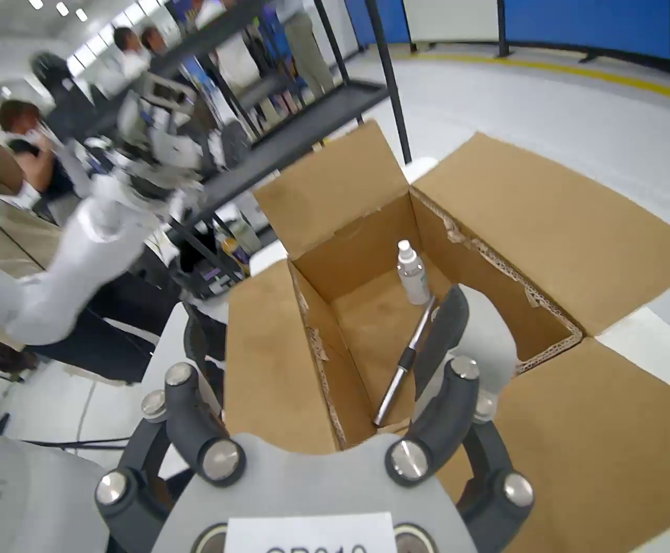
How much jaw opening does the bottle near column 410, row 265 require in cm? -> 3.9 cm
